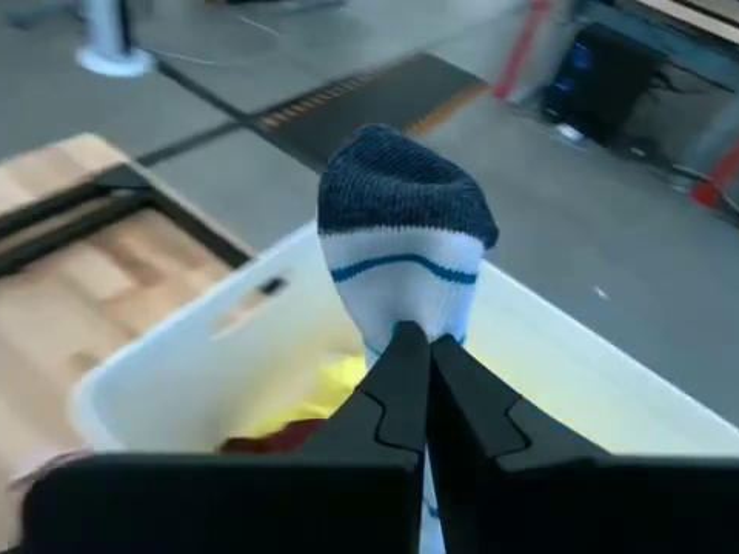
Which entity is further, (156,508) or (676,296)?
(676,296)

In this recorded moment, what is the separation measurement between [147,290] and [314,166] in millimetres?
1519

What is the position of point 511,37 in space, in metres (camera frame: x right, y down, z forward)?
(1.003, -1.685, 3.492)

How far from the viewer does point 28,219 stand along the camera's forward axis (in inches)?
23.93

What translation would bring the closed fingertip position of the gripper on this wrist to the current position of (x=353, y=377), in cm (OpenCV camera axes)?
(-2.7, 7.4, 35.2)

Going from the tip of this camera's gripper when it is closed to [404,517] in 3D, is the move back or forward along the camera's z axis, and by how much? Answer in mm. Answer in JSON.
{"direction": "back", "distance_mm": 72}

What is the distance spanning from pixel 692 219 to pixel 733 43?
2.652 ft

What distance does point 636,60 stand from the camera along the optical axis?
7.674 feet

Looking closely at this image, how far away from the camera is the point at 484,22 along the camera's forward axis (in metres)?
3.591

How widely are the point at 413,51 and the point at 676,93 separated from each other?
1.458 metres

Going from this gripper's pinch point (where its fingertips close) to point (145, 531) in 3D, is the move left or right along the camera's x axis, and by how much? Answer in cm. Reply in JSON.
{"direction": "left", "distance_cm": 2.9}

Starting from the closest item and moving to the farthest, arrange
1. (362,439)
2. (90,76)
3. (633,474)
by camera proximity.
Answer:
(633,474) < (362,439) < (90,76)

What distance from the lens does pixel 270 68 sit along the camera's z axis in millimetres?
2505

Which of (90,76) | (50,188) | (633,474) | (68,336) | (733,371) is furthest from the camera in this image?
(90,76)

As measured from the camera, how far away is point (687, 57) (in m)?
2.326

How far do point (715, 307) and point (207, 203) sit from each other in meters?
2.046

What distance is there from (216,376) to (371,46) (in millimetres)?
2927

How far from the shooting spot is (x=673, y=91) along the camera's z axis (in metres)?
2.440

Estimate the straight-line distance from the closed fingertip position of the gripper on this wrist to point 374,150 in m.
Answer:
0.055

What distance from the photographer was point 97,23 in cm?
213.1

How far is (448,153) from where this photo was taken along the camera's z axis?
232.7 cm

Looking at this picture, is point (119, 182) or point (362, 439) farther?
point (119, 182)

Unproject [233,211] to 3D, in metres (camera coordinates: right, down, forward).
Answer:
(-0.479, -0.230, 1.770)

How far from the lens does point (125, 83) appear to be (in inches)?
85.06

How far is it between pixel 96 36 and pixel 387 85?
4.477 feet

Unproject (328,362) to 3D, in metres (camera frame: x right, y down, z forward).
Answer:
(-0.044, 0.092, 0.540)
